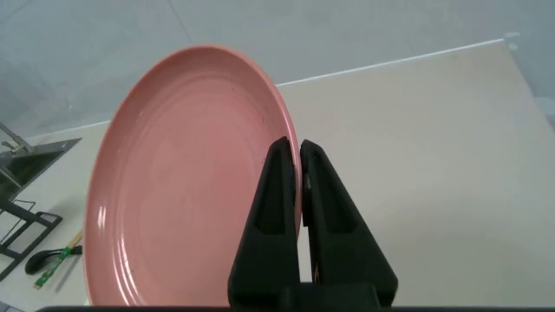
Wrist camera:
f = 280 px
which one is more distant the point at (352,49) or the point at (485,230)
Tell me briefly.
The point at (352,49) is further.
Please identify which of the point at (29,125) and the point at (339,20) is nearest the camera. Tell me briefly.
The nearer one is the point at (339,20).
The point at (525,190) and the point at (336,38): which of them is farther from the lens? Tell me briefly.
That would be the point at (336,38).
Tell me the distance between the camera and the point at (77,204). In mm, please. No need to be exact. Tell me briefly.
About 659 millimetres.
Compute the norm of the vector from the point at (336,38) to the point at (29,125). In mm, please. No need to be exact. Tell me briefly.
Around 1410 millimetres, point to point.
